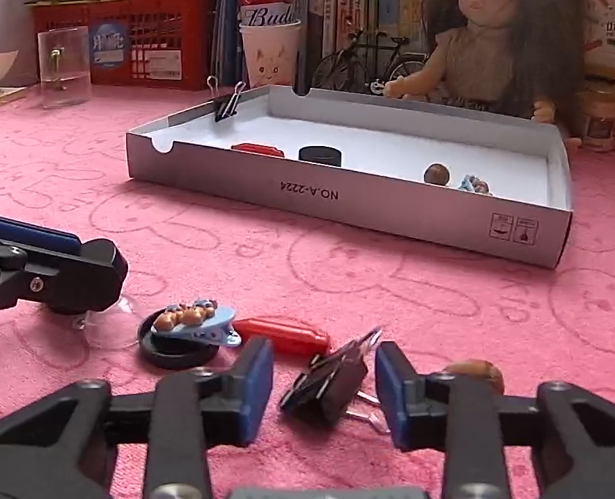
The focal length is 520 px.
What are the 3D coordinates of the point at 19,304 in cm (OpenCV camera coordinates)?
(-14.2, 2.8, 22.5)

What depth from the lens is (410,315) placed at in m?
0.232

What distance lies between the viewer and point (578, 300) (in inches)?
9.47

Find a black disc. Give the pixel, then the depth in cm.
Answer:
(178, 349), 19.5 cm

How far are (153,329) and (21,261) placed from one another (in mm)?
64

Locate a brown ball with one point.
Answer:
[474,372]

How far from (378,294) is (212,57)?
571 millimetres

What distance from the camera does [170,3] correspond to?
657 millimetres

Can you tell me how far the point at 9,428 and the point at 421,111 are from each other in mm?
470

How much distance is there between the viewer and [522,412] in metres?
0.086

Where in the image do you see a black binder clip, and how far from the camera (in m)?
(325, 385), 0.165 m

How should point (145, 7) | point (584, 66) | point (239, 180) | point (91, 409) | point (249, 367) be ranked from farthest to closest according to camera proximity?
point (145, 7), point (584, 66), point (239, 180), point (249, 367), point (91, 409)

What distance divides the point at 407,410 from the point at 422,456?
0.250 ft

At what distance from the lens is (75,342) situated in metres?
0.204

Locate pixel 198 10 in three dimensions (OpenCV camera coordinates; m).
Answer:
(-0.155, -0.331, 0.654)

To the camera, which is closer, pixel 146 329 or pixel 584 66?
pixel 146 329

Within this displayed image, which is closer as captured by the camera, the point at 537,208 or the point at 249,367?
the point at 249,367

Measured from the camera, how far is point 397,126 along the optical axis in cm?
49.5

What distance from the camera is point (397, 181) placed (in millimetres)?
283

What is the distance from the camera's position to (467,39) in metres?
0.499
